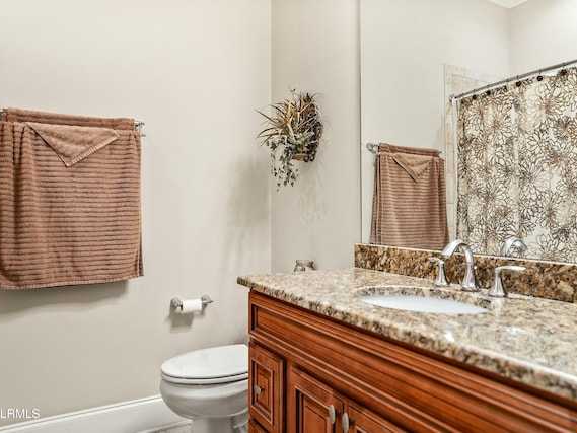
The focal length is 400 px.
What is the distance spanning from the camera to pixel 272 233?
2561 mm

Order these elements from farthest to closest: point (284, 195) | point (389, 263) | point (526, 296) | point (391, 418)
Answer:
point (284, 195) → point (389, 263) → point (526, 296) → point (391, 418)

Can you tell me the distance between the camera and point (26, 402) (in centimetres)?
191

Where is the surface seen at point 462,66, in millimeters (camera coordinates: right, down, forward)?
(629, -541, 1460)

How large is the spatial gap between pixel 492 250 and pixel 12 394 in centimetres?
217

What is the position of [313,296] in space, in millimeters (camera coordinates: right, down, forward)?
(73, 230, 1156)

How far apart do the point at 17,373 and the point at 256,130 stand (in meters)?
1.79

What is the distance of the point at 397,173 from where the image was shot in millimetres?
1715

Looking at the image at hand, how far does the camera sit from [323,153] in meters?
2.05

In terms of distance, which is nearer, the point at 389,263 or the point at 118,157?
the point at 389,263

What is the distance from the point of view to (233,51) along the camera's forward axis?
2.46 meters

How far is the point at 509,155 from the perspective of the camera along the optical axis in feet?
4.24

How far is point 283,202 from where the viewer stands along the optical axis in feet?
7.97

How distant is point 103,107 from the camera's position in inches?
82.5

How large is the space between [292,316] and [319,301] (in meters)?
0.17

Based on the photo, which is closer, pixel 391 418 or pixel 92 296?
pixel 391 418

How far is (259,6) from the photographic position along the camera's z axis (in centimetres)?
254

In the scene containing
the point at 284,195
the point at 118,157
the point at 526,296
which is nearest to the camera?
the point at 526,296

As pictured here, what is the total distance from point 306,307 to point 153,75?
5.57ft

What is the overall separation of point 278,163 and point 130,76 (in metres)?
0.96

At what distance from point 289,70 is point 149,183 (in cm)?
104

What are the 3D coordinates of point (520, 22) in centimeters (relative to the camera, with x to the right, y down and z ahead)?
(73, -61, 128)
